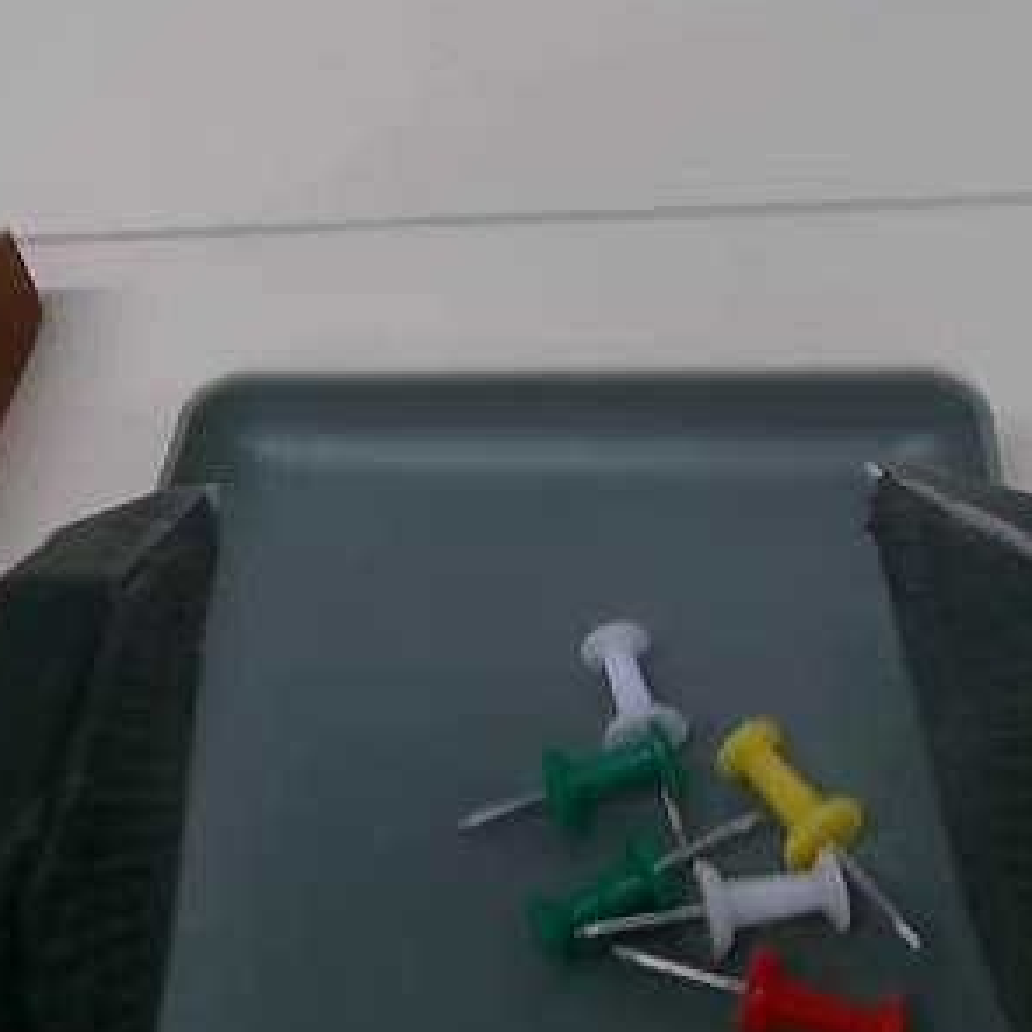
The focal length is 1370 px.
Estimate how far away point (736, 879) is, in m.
0.13
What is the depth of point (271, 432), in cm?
16.9
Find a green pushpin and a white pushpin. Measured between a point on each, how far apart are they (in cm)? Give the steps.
Green pushpin: pixel (575, 781), depth ≈ 13.6 cm
White pushpin: pixel (613, 648), depth ≈ 14.6 cm
Gap across the image ≈ 1.2 cm
Depth gap = 14.6 - 13.6 = 1.0 cm
Straight-line distance = sqrt(gap across the image^2 + depth gap^2) = sqrt(1.2^2 + 1.0^2) = 1.6 cm
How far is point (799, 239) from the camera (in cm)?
19.4
